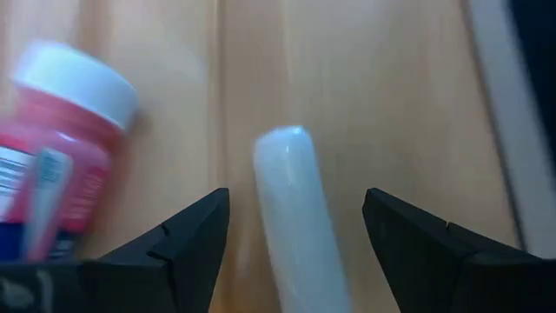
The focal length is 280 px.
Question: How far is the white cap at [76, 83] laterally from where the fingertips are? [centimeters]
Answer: 8.1 cm to the left

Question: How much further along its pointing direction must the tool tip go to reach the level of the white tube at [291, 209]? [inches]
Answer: Roughly 0.2 in

